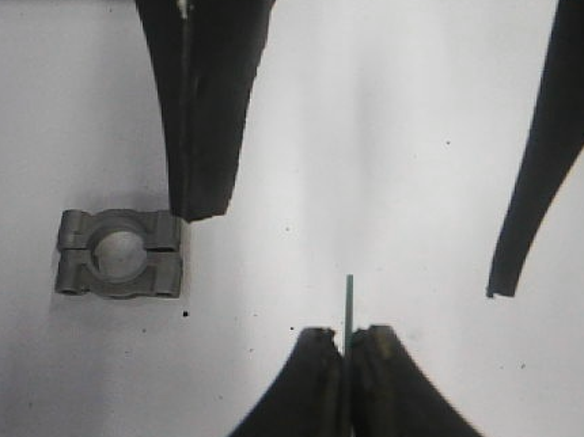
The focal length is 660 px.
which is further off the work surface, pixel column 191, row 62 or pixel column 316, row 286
Pixel column 191, row 62.
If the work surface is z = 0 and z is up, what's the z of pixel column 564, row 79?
Approx. 18.2 cm.
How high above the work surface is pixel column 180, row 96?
Approx. 16.5 cm.
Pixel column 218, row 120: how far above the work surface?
Approx. 15.7 cm.
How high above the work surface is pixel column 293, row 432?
Approx. 21.3 cm.
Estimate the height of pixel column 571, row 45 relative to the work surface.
Approx. 18.8 cm.
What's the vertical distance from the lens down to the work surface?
Approx. 29.9 cm.
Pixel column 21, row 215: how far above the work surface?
Approx. 0.0 cm.
